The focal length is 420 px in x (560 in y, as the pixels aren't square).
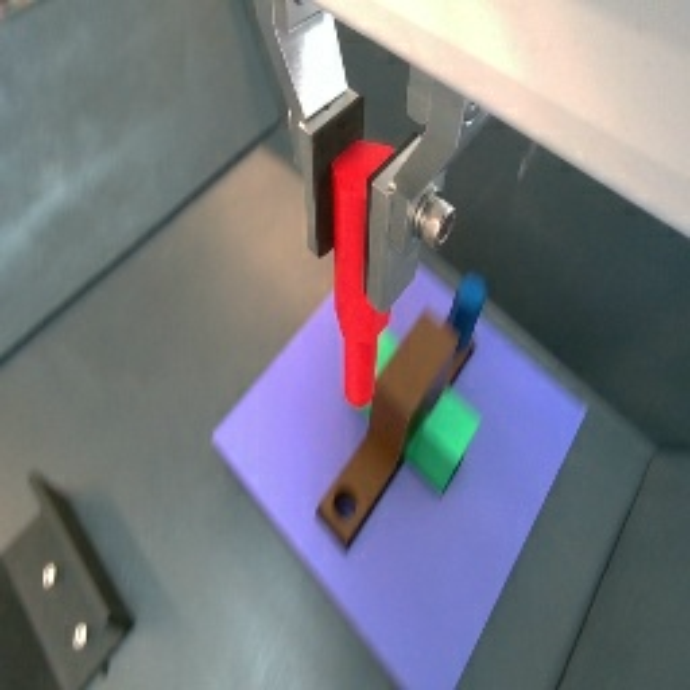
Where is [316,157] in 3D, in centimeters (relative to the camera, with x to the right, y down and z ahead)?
(-0.7, -4.5, 13.3)

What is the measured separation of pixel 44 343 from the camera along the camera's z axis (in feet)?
1.466

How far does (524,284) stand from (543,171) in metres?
0.096

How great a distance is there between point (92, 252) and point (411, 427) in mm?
395

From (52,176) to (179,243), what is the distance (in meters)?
0.138

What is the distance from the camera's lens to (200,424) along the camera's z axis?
413mm

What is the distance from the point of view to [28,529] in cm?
36.5

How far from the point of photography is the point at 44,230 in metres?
0.451

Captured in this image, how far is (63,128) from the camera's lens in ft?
1.486

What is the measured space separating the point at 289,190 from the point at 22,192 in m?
0.290

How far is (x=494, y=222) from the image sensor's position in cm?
42.7

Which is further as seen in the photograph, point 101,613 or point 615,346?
point 615,346

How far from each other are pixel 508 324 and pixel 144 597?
1.344 ft

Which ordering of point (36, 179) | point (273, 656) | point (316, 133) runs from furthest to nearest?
point (36, 179)
point (273, 656)
point (316, 133)

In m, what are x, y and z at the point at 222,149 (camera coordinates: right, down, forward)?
(-0.150, -0.192, 0.548)

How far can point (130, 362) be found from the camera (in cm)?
43.9

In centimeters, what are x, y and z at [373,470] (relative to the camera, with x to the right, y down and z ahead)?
(2.8, 7.4, 33.0)

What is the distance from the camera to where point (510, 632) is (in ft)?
1.126

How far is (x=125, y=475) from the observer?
0.392 metres

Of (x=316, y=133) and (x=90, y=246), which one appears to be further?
(x=90, y=246)

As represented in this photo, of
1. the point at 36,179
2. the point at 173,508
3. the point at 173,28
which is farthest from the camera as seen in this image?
the point at 173,28

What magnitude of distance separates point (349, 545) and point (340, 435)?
0.068 metres

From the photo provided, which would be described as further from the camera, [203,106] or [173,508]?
[203,106]
